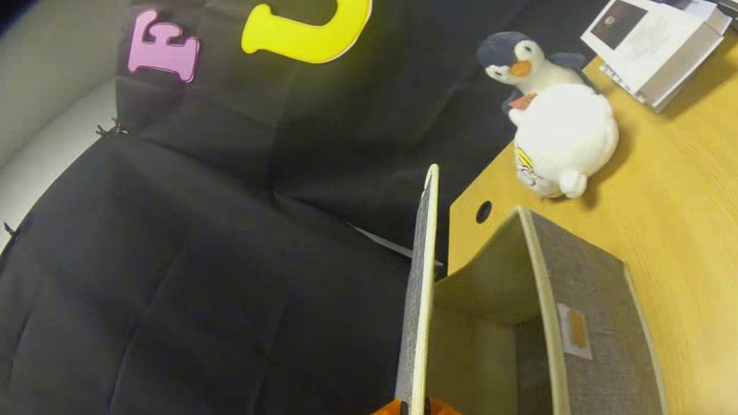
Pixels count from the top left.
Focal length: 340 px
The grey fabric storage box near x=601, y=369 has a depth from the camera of 15.7 cm.
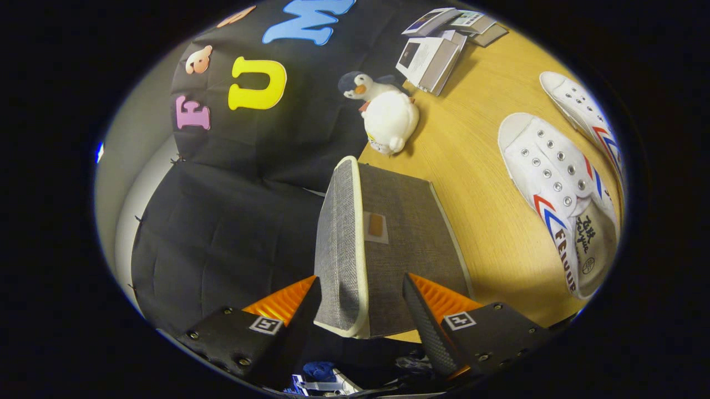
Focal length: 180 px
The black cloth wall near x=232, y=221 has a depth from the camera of 79.8 cm.
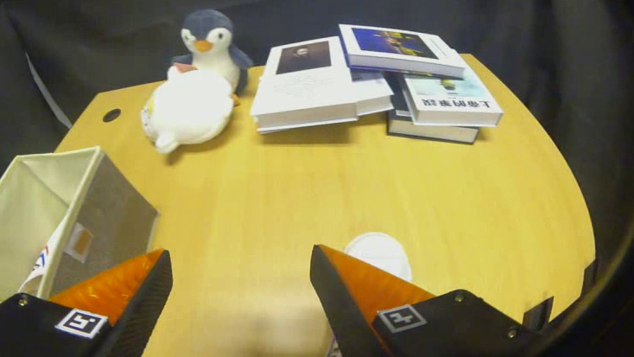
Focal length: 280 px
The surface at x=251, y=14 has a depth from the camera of 59.7 cm.
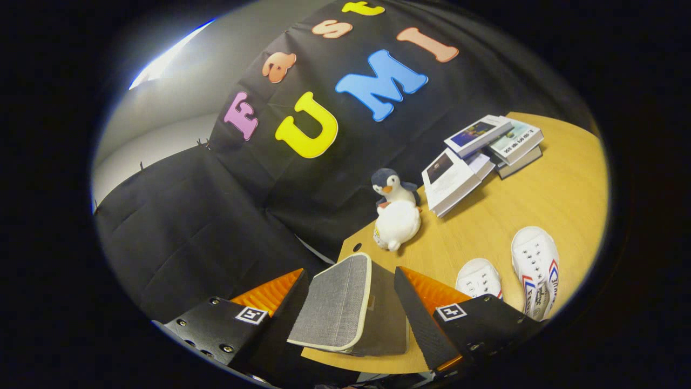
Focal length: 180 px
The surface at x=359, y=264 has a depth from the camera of 35.0 cm.
